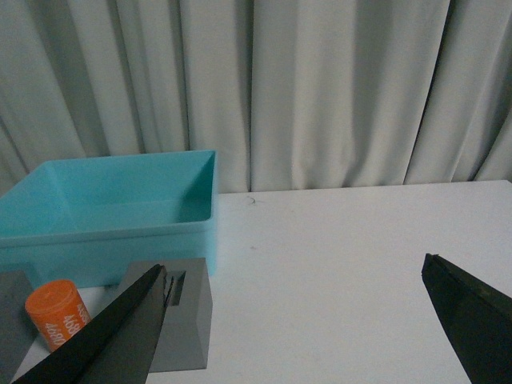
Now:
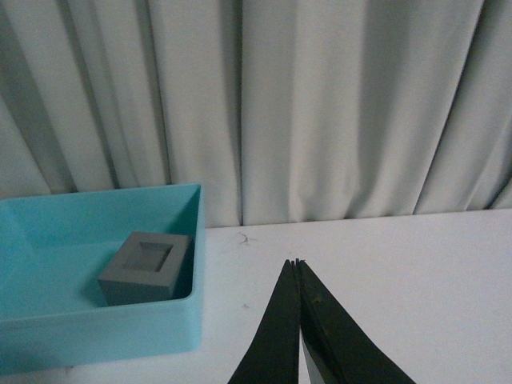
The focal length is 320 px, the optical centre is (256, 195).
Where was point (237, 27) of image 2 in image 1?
[249, 14]
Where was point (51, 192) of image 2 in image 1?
[87, 156]
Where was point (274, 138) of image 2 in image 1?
[279, 109]
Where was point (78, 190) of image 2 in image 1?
[110, 155]
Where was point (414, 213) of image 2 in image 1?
[404, 183]
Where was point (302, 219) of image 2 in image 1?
[303, 187]
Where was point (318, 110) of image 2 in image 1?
[316, 85]
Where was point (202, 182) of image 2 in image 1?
[217, 149]
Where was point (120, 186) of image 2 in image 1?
[147, 152]
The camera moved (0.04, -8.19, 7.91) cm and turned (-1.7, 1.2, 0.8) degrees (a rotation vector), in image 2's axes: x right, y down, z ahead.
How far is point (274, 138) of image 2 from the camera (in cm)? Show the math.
Match in image 1: (279, 109)
Lens distortion: small
Corrected for the turn = (279, 109) rotated by (1.7, -1.2, -0.8) degrees = (271, 99)
Disparity in y = 99 - 138 = -39 px
Pixels from centre = 99 - 195 = -96 px
Depth = (focal length · move down - pixels from centre · move ahead) / disparity = (320 · (-8.19) - (-96) · 7.91) / (-39) = (-2620.8 - (-759.36)) / (-39) = -1861.44 / (-39) = 47.7 cm
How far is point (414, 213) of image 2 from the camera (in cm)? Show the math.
Match in image 1: (404, 183)
Lens distortion: small
Corrected for the turn = (404, 183) rotated by (1.7, -1.2, -0.8) degrees = (396, 172)
Disparity in y = 172 - 213 = -41 px
Pixels from centre = 172 - 195 = -23 px
Depth = (focal length · move down - pixels from centre · move ahead) / disparity = (320 · (-8.19) - (-23) · 7.91) / (-41) = (-2620.8 - (-181.93)) / (-41) = -2438.87 / (-41) = 59.5 cm
